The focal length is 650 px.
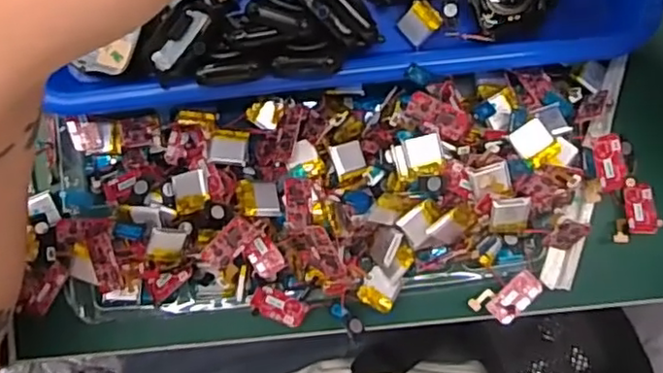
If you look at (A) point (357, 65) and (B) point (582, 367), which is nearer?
(A) point (357, 65)

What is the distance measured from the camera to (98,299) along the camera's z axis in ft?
1.107

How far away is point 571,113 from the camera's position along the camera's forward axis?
13.20 inches

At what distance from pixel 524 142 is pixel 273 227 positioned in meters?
0.131

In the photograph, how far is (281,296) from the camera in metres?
0.338

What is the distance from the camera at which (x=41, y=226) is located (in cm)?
33.9

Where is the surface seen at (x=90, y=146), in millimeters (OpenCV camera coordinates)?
(-128, -21, 340)

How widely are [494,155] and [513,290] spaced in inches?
2.94

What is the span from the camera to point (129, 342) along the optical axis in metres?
0.355

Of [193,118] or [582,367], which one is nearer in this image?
[193,118]

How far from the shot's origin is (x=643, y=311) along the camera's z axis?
2.416 ft

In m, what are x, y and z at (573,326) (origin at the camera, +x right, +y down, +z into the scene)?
(0.174, 0.101, 0.467)

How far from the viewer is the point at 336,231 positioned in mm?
314

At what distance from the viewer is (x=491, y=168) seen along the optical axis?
1.027 feet

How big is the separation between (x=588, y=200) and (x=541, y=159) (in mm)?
48

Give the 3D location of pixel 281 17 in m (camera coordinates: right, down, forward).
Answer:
(-0.023, -0.079, 0.300)

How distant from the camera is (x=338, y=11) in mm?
308

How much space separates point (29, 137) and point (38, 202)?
0.145 m

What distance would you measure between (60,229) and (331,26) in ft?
0.572

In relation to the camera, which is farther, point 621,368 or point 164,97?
point 621,368

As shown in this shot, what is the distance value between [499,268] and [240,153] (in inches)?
5.86
